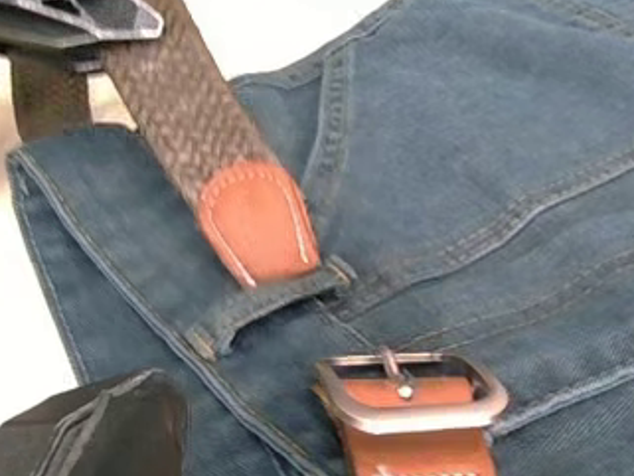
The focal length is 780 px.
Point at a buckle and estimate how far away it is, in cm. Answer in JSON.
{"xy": [403, 368], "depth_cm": 18.8}
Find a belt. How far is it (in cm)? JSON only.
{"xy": [411, 415], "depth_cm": 17.0}
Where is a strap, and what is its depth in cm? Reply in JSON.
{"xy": [210, 149], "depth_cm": 21.9}
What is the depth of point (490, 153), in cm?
26.9
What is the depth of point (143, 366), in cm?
20.5
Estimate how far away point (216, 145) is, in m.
0.220
